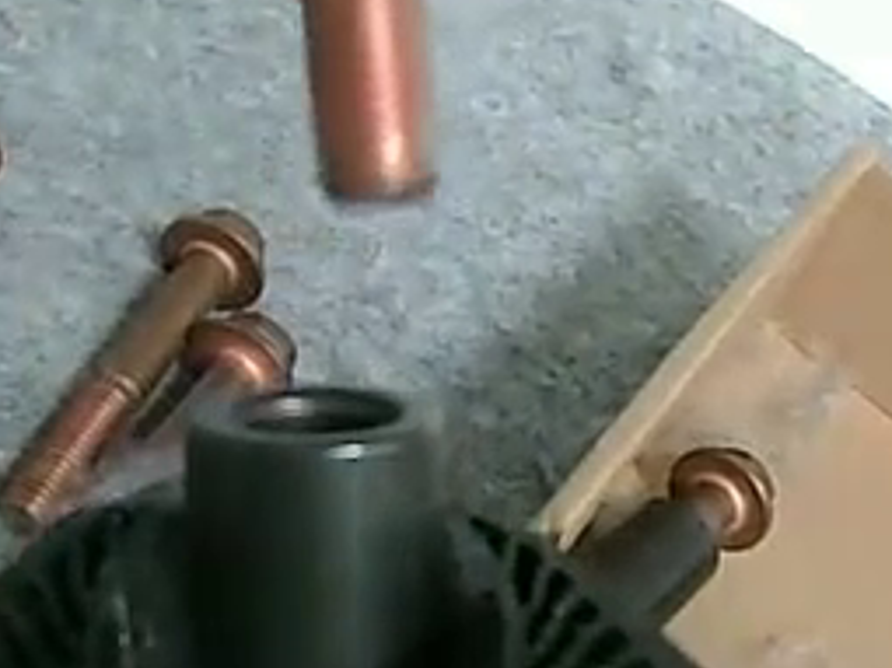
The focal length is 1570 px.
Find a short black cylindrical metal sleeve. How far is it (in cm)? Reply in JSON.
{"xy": [313, 508], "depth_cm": 11.0}
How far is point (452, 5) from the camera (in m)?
0.427
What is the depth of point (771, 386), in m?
0.351
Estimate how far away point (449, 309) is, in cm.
32.7
